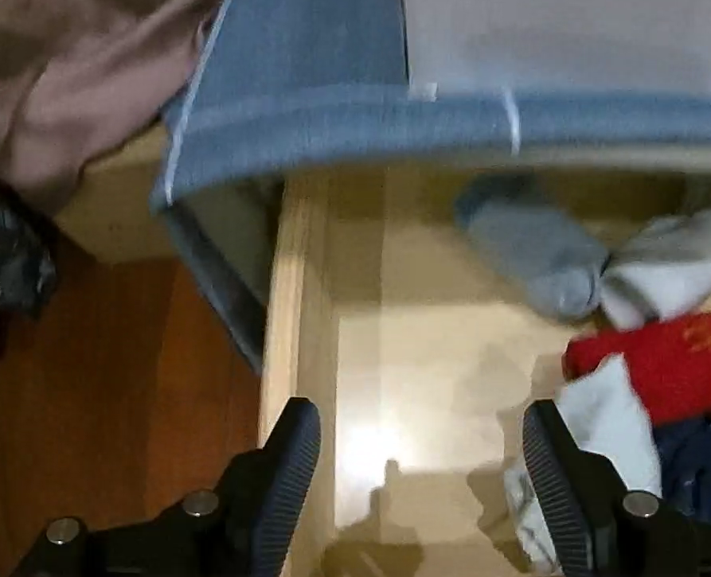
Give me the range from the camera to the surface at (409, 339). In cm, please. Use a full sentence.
Seen from the camera, the surface at (409, 339) lies at a depth of 27.7 centimetres.
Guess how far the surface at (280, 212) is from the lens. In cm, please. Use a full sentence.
The distance from the camera to the surface at (280, 212) is 24.9 centimetres.
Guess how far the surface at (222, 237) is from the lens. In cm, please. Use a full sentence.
The z-distance from the camera to the surface at (222, 237) is 22.8 centimetres.
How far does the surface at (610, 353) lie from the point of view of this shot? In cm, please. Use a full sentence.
The depth of the surface at (610, 353) is 21.2 centimetres.
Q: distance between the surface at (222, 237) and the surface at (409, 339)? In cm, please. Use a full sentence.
The distance separating the surface at (222, 237) and the surface at (409, 339) is roughly 11.9 centimetres.
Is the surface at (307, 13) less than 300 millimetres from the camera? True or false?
True.
